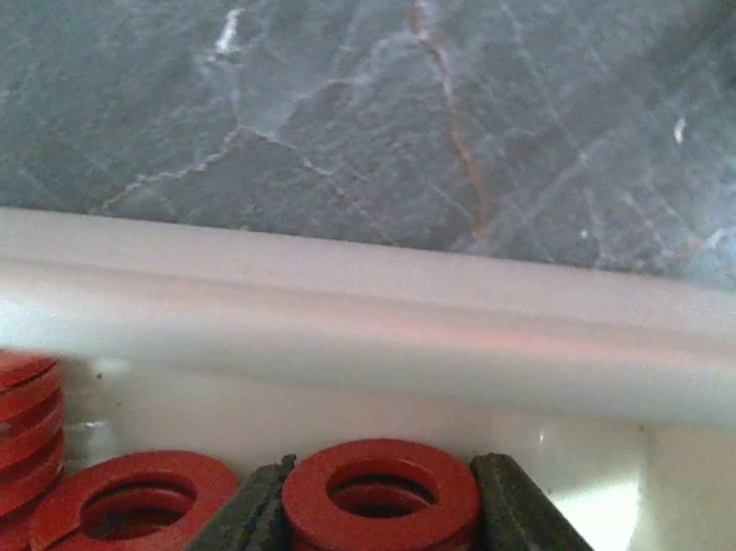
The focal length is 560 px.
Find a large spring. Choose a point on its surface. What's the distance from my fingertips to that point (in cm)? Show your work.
Where the fingertips would meet: at (371, 489), depth: about 9.6 cm
Large spring: at (393, 528), depth: about 7.4 cm
Forward = object depth - fingertip depth = 7.4 - 9.6 = -2.2 cm
Right of the fingertips: about 0.3 cm
Down from the fingertips: about -0.2 cm
Total distance = sqrt(forward^2 + right^2 + down^2) = sqrt((-2.2)^2 + 0.3^2 + (-0.2)^2) = 2.2 cm
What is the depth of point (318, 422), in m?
0.098
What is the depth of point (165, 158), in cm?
9.1
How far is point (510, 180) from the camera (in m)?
0.089
